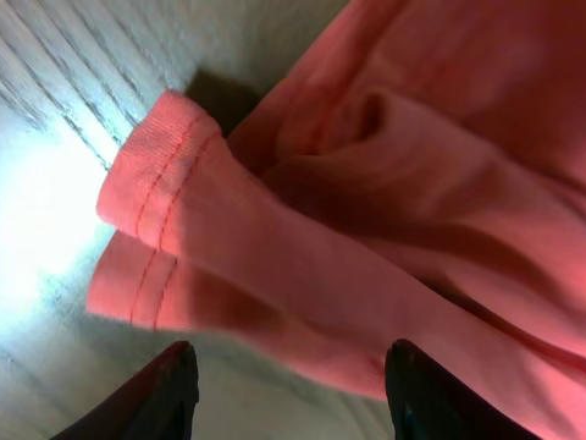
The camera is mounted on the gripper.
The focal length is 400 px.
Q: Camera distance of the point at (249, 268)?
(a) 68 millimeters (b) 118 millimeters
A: (b)
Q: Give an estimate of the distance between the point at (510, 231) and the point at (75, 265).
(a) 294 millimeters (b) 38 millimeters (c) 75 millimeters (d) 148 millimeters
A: (d)
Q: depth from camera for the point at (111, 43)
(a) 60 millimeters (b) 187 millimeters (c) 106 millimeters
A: (c)
